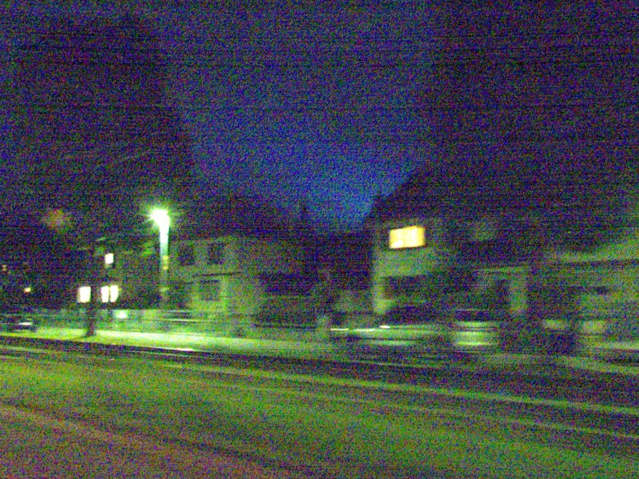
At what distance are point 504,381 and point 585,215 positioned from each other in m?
4.94

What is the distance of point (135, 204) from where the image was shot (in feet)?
83.4

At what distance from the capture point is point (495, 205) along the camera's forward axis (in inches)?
601

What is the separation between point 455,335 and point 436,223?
1860cm

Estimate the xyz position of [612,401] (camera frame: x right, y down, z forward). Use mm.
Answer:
(4302, 2321, 9411)

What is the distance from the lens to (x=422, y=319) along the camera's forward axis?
16.4 metres

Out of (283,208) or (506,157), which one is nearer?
(506,157)

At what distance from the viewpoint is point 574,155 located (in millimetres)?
16595

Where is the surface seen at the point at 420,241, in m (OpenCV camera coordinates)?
(5.39, 0.13, 34.34)

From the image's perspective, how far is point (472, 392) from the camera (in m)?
10.4

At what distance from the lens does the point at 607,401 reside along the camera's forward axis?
9466 mm

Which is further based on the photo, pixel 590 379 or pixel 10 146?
pixel 10 146

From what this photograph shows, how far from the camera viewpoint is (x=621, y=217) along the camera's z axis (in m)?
13.5

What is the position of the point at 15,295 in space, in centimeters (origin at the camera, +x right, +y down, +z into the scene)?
(-2405, 428, 5033)

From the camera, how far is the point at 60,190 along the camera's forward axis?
2892 cm

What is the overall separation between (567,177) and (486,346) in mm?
5530

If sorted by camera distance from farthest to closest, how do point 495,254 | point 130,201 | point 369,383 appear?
point 495,254 → point 130,201 → point 369,383

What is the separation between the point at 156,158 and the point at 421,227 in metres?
13.9

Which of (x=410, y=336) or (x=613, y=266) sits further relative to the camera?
(x=613, y=266)

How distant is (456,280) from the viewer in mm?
29036

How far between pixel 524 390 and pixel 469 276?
739 inches

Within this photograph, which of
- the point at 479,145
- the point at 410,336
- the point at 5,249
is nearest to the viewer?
the point at 479,145

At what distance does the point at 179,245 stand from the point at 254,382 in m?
39.6
